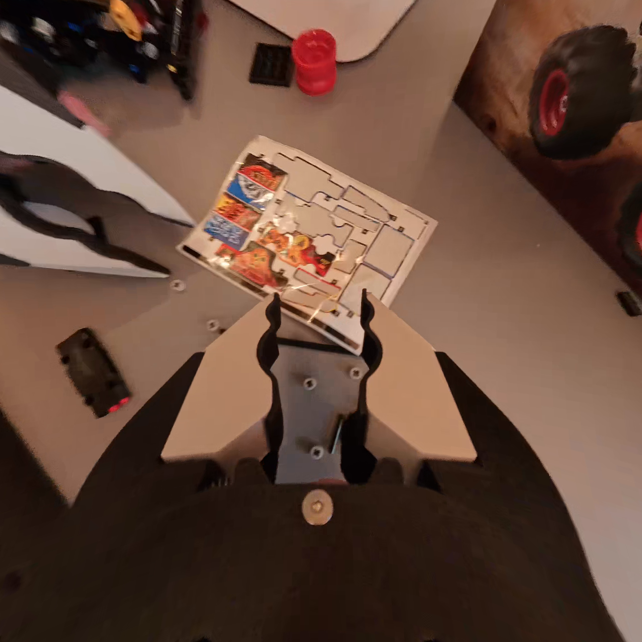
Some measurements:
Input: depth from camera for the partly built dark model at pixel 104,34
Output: The depth is 0.188m.
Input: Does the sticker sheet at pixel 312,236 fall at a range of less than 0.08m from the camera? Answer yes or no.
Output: No
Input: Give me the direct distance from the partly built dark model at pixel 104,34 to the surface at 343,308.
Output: It's about 0.253m.
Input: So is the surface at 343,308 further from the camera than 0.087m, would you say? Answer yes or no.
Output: Yes
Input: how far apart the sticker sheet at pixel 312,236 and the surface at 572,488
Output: Approximately 0.222m.
